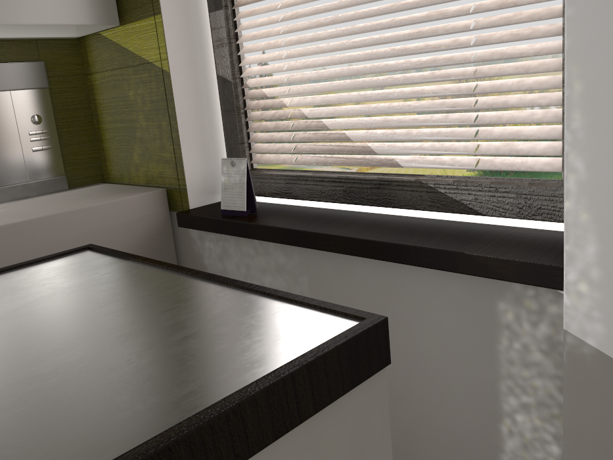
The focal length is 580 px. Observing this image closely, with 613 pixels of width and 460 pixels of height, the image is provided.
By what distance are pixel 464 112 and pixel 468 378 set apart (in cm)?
972

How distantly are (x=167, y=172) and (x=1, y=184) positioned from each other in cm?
59

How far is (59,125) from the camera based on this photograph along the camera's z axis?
7.03ft

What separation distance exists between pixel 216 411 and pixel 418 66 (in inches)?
45.7

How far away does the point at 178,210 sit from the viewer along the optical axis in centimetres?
197

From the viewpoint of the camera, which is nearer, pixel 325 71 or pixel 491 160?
pixel 491 160

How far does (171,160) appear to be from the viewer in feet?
6.33

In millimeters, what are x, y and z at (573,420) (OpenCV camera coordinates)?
(475, 340, 1046)

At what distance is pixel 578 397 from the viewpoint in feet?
3.38

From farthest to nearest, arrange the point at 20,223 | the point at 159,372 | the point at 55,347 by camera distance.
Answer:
1. the point at 20,223
2. the point at 55,347
3. the point at 159,372

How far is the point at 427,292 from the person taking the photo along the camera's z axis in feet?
4.40

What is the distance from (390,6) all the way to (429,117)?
29 cm

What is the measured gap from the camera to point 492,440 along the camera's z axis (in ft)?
4.31

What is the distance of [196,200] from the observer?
1.94 meters

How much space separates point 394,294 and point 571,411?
1.56 feet

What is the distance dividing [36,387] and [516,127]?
113cm

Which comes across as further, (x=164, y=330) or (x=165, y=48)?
(x=165, y=48)

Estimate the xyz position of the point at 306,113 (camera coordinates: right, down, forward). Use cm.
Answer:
(0, -35, 173)

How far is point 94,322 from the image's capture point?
679mm

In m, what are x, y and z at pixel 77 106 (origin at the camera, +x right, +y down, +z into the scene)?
(-0.86, -0.47, 2.18)

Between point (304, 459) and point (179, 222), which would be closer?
point (304, 459)

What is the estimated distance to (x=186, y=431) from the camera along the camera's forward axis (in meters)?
0.43

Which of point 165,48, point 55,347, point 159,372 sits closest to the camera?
point 159,372
